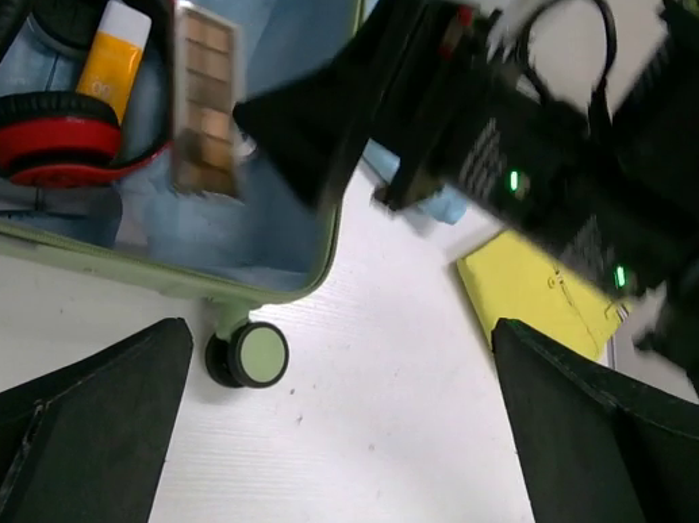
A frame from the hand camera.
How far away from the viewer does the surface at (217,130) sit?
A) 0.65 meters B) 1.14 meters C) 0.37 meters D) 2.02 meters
C) 0.37 meters
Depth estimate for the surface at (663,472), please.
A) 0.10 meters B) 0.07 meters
B) 0.07 meters
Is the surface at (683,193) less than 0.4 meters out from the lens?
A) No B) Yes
B) Yes
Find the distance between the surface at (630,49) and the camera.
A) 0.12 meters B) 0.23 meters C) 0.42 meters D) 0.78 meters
D) 0.78 meters
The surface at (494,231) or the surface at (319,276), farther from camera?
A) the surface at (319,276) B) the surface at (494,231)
B) the surface at (494,231)
